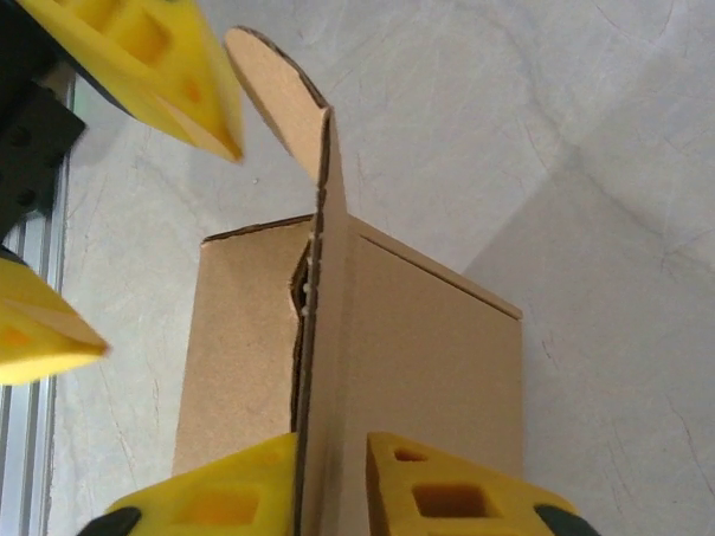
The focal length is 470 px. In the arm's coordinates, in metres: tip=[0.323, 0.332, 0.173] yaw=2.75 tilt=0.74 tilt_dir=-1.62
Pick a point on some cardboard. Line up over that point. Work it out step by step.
Cardboard: pixel (398, 346)
Spot straight below the gripper: (429, 419)
Gap right in the picture: about 0.006 m, after correcting for the viewing angle (in raw pixels, the point is left of the landing spot)
Gap up in the picture: about 0.026 m
Picture right, in the arm's axes = (cos(yaw), sin(yaw)) = (cos(2.75), sin(2.75)) = (-0.924, 0.382)
Picture up, in the arm's axes = (-sin(yaw), cos(yaw)) = (-0.382, -0.924)
Move = gap right * picture right + gap up * picture up = 0.006 * (-0.924, 0.382) + 0.026 * (-0.382, -0.924) = (-0.015, -0.022) m
Goal = tip + move = (0.323, 0.332) + (-0.015, -0.022) = (0.308, 0.310) m
Length of the move = sqrt((-0.015)^2 + (-0.022)^2) = 0.027 m
Lined up before the move (within 0.02 m)? 0.027 >= 0.02, so no
